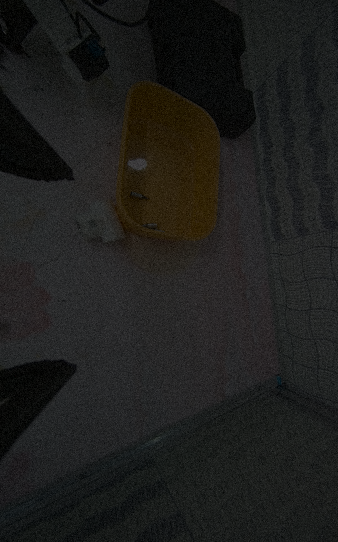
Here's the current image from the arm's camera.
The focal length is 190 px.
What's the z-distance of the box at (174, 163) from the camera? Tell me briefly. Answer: Close to 375 millimeters.
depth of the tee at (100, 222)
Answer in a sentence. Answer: I'd say 278 millimeters.
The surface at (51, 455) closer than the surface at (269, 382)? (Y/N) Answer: Y.
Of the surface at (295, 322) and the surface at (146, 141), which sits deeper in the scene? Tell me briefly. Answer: The surface at (295, 322), I'd say.
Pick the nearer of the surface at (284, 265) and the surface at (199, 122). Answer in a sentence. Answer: The surface at (199, 122) is closer to the camera.
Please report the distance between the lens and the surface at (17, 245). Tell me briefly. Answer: 267 millimeters.
